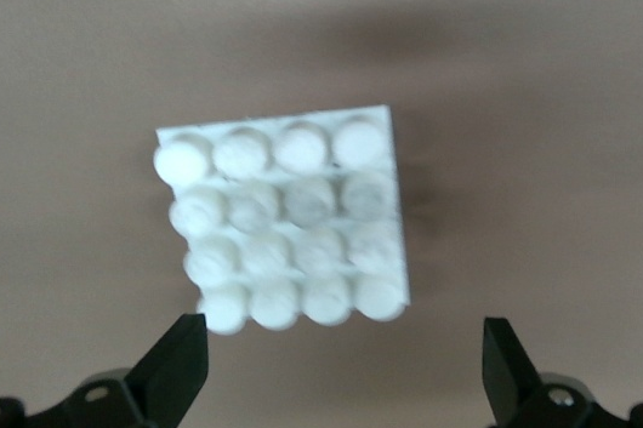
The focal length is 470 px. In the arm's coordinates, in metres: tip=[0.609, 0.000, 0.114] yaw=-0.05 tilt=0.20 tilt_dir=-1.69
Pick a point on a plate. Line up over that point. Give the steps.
Plate: pixel (288, 221)
Spot straight below the gripper: (360, 214)
Offset right in the picture ≈ -0.039 m
Offset up in the picture ≈ -0.004 m
Picture right, in the arm's axes = (cos(yaw), sin(yaw)) = (cos(-0.05), sin(-0.05)) = (0.999, -0.050)
Picture up, in the arm's axes = (-sin(yaw), cos(yaw)) = (0.050, 0.999)
Move = offset right × picture right + offset up × picture up = -0.039 × (0.999, -0.050) + (-0.004) × (0.050, 0.999) = (-0.039, -0.002) m
Target = tip + move = (0.609, 0.000) + (-0.039, -0.002) = (0.570, -0.002) m
Length of the move = √((-0.039)² + (-0.002)²) = 0.039 m
Lined up to begin with (within 0.02 m)? 0.039 ≥ 0.02, so no
